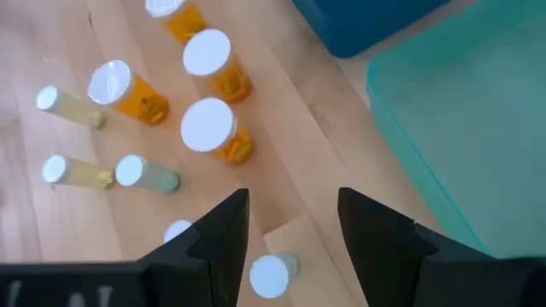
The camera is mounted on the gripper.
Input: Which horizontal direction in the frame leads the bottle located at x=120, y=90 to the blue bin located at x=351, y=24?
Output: Right
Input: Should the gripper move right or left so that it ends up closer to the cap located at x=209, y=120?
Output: Left
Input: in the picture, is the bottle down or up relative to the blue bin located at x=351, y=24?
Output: Down
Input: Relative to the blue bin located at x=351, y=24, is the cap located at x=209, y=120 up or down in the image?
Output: Down
